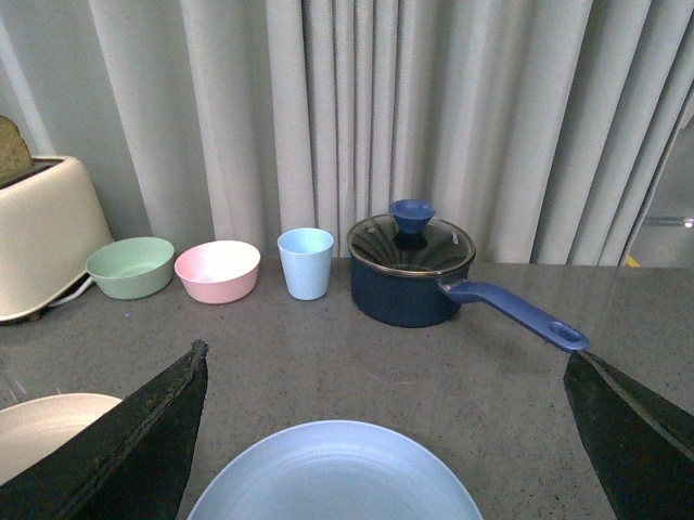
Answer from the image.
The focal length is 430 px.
The surface at 593,108 lies at a distance from the light blue plate at pixel 337,477 of about 0.55 meters.
In this image, the depth of the light blue plate at pixel 337,477 is roughly 0.36 meters.
Of the surface at 315,150 and the surface at 409,395, the one in front from the camera's view is the surface at 409,395.
From where the picture was taken, the surface at 322,501 is about 0.35 meters away.
The camera is separated from the surface at 107,89 by 0.60 meters.
